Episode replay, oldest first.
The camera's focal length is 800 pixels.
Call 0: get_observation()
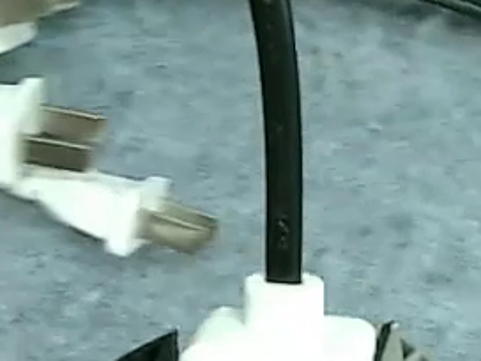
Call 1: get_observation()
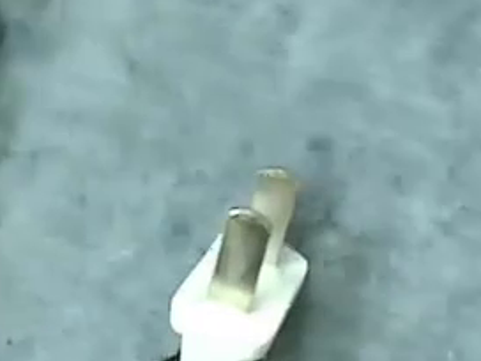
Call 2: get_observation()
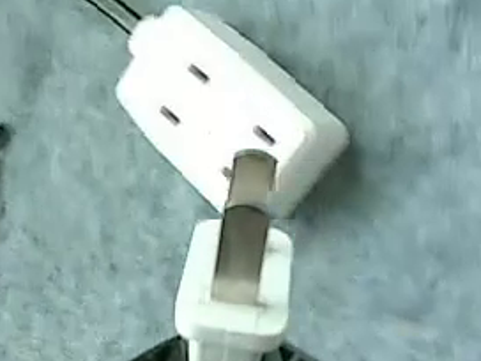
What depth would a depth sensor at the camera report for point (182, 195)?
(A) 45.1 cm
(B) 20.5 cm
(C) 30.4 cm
(B)
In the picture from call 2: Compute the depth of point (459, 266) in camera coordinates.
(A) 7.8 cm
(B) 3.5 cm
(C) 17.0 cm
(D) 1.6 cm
(C)
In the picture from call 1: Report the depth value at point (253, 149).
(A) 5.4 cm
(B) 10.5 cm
(B)
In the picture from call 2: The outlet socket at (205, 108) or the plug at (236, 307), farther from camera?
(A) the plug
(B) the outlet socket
(B)
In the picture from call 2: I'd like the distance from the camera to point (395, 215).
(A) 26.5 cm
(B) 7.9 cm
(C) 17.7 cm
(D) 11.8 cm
(C)
